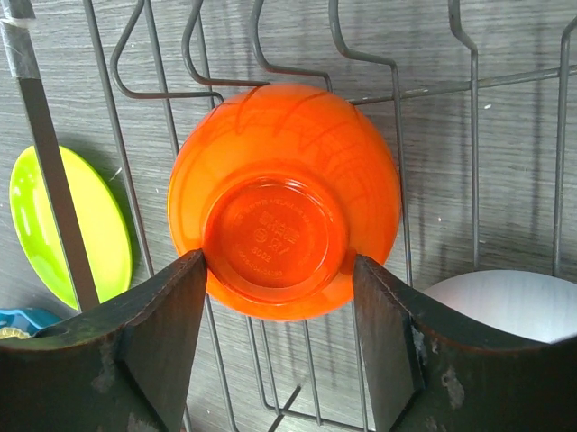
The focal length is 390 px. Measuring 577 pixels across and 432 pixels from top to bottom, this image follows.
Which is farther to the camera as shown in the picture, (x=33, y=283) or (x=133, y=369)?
(x=33, y=283)

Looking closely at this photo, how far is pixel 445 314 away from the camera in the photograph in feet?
0.289

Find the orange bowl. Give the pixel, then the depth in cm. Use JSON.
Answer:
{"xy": [284, 198], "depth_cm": 13.5}

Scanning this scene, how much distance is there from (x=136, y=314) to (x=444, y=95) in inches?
6.47

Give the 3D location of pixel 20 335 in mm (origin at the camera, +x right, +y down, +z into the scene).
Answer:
(-270, 120, 387)

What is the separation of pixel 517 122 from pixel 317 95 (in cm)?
9.3

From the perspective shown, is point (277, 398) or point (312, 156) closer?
point (312, 156)

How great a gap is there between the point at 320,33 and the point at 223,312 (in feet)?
0.657

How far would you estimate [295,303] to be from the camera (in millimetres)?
149

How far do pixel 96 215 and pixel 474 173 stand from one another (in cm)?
28.2

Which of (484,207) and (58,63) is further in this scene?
(58,63)

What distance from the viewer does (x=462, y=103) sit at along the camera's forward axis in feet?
0.592

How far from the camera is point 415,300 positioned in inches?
3.80

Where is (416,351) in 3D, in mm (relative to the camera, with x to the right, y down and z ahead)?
(25, 26, 75)

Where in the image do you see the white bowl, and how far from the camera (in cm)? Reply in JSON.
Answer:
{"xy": [534, 306], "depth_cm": 18.0}

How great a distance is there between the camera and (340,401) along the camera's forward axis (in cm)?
26.3

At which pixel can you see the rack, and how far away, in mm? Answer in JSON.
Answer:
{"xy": [475, 135], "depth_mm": 180}

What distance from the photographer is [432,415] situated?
0.068m

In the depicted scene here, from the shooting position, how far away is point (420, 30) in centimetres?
18.0

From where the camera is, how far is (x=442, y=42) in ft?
0.581
